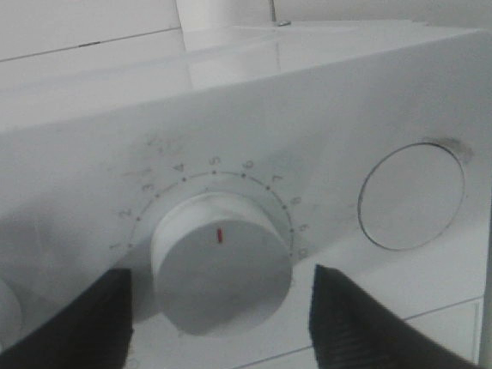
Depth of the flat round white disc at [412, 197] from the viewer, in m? roughly 0.134 m
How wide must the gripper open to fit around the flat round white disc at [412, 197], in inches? roughly 1.4 in
